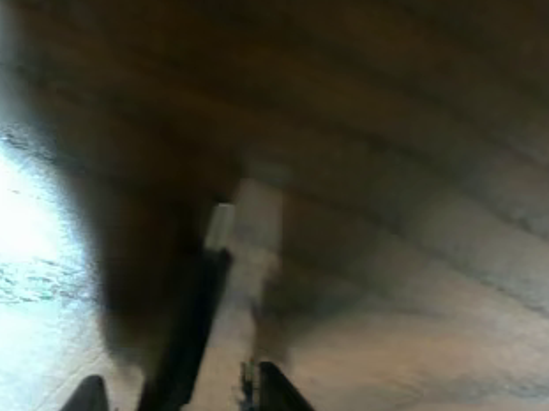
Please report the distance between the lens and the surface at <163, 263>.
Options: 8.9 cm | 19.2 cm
8.9 cm
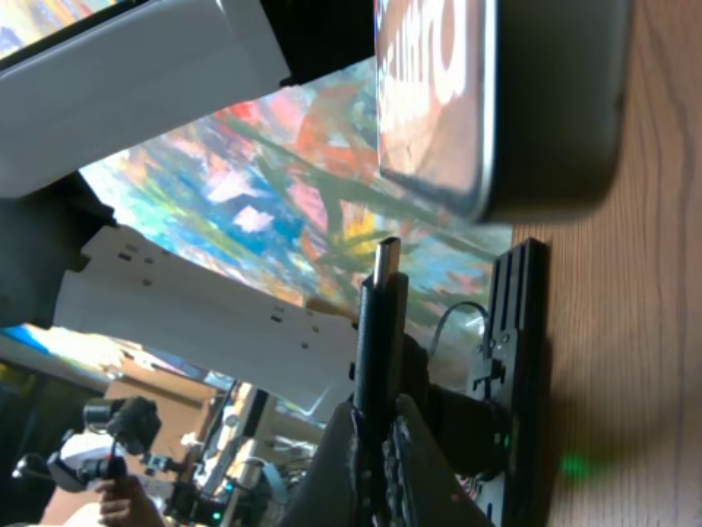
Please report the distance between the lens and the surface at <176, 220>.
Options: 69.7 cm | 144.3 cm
144.3 cm
